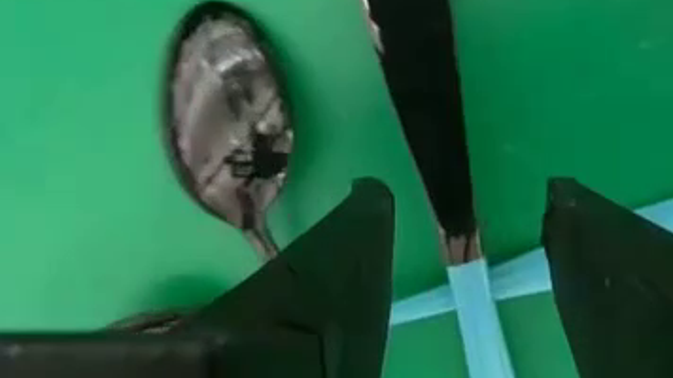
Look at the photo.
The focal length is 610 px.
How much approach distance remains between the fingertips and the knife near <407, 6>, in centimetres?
3.9
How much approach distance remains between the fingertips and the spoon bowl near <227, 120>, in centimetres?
3.5
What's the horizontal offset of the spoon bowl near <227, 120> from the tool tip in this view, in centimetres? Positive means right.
-5.3
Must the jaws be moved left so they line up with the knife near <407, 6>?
Yes
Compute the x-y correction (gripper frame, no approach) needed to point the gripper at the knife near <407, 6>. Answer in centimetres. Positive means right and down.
-1.2, -3.0
